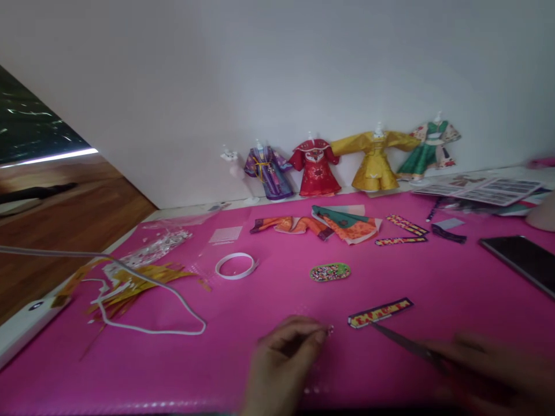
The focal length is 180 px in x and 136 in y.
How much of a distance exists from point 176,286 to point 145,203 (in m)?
0.524

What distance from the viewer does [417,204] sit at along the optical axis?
1.502ft

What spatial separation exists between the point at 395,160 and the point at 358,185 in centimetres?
17.1

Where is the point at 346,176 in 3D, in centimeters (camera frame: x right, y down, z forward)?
(24.7, -14.8, 62.0)

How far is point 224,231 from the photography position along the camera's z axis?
55.6 centimetres

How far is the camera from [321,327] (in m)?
0.197

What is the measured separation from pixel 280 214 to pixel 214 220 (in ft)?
0.730

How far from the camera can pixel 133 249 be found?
578mm

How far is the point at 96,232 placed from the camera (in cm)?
62.3

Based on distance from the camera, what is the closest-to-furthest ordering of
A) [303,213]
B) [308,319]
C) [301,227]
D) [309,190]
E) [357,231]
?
[308,319] < [357,231] < [301,227] < [303,213] < [309,190]

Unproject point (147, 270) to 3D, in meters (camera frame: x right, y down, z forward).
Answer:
(-0.302, 0.195, 0.465)

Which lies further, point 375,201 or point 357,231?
point 375,201

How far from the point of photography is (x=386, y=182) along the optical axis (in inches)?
19.16

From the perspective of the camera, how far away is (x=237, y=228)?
1.822 feet

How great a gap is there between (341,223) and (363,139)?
1.043 feet

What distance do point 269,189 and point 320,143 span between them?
0.825ft

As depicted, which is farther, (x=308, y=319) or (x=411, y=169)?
(x=411, y=169)

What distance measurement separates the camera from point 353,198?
570 mm

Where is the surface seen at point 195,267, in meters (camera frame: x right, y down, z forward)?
(-0.184, 0.183, 0.439)

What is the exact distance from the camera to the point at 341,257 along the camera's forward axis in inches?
14.27

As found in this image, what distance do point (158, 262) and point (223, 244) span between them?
159mm

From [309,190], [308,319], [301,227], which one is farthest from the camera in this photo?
[309,190]

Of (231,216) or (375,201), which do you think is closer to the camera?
(375,201)
